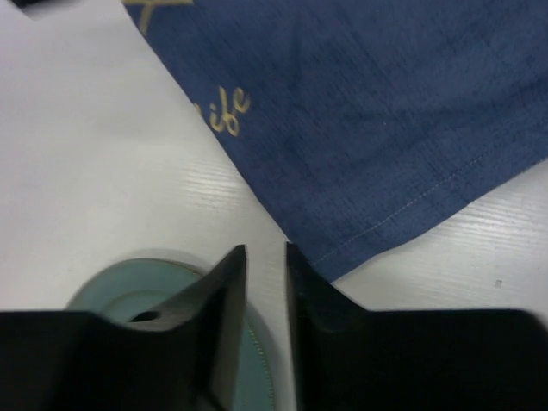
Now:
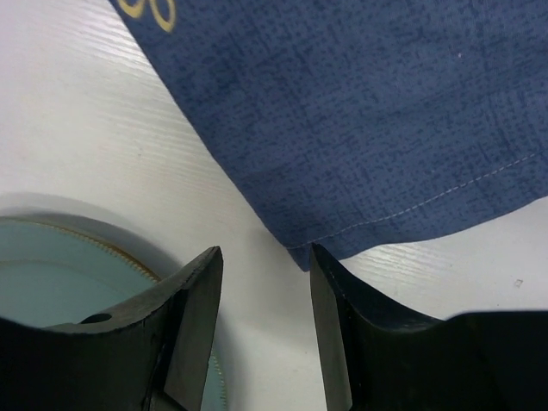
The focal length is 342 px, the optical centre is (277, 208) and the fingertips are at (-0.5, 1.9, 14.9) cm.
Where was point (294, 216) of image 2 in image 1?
[311, 234]
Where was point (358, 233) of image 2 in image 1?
[356, 244]
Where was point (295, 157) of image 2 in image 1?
[307, 194]
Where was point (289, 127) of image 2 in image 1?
[300, 177]
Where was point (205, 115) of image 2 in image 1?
[254, 178]
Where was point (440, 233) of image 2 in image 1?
[410, 237]
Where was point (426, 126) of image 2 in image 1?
[383, 166]
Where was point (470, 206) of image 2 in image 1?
[425, 214]
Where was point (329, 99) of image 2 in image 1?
[321, 158]
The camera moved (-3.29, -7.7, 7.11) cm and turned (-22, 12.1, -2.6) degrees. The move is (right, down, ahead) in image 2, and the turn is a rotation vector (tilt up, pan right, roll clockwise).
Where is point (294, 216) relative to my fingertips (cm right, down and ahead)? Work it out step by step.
In image 1: (311, 234)
Lens distortion: small
Corrected for the turn = (311, 234) rotated by (22, -12.1, 2.6) degrees = (239, 99)
Parallax in y = 99 - 216 = -117 px
Pixels from centre = 99 - 208 = -109 px
Depth = (focal length * move down - pixels from centre * move ahead) / parallax = (342 * (-7.7) - (-109) * 7.11) / (-117) = (-2633.4 - (-774.99)) / (-117) = -1858.41 / (-117) = 15.9 cm
Right of the camera = (x - centre x) * depth / focal length = (294 - 277) * 15.9 / 342 = 0.8 cm
Down from the camera = (y - centre y) * depth / focal length = (216 - 208) * 15.9 / 342 = 0.4 cm
Offset = (right, down, depth) - fingertips = (0.8, 0.4, 15.9) - (-0.5, 1.9, 14.9) = (1.3, -1.5, 1.0) cm
Would the fingertips close on that exact spot? no
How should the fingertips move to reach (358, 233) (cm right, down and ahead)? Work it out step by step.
In image 1: (356, 244)
Lens distortion: small
Corrected for the turn = (356, 244) rotated by (22, -12.1, 2.6) degrees = (284, 112)
Parallax in y = 112 - 233 = -121 px
Pixels from centre = 112 - 208 = -96 px
Depth = (focal length * move down - pixels from centre * move ahead) / parallax = (342 * (-7.7) - (-96) * 7.11) / (-121) = (-2633.4 - (-682.56)) / (-121) = -1950.84 / (-121) = 16.1 cm
Right of the camera = (x - centre x) * depth / focal length = (358 - 277) * 16.1 / 342 = 3.8 cm
Down from the camera = (y - centre y) * depth / focal length = (233 - 208) * 16.1 / 342 = 1.2 cm
Offset = (right, down, depth) - fingertips = (3.8, 1.2, 16.1) - (-0.5, 1.9, 14.9) = (4.3, -0.7, 1.2) cm
Would the fingertips close on that exact spot? maybe
